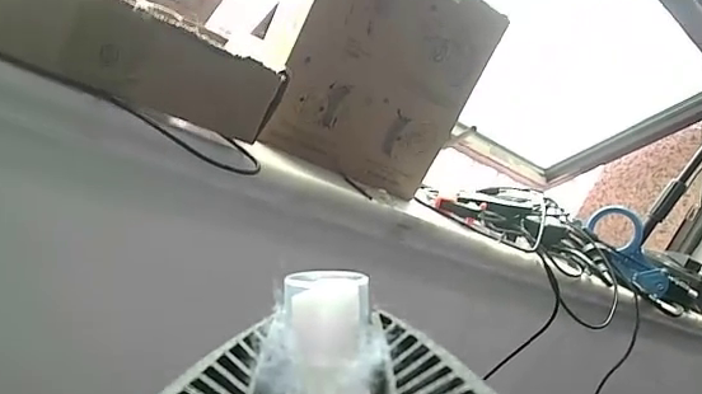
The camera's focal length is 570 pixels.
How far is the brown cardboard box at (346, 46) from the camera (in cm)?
49.3
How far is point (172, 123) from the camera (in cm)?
36.6
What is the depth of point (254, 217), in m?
0.46
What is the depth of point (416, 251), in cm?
56.2
